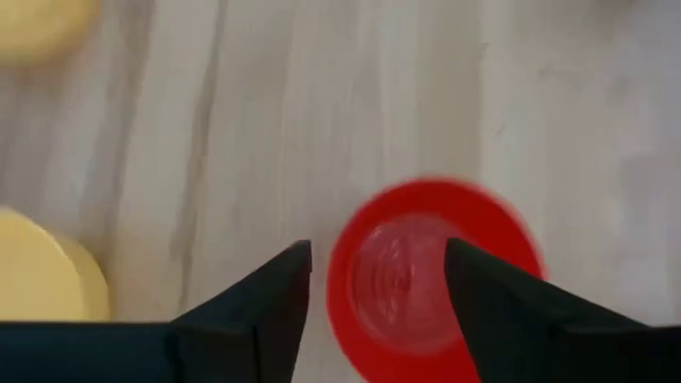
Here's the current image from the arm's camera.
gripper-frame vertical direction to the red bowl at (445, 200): down
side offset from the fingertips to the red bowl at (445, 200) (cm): right: 5
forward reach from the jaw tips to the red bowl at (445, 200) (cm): 10
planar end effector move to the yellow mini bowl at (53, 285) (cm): left: 18, then down: 6
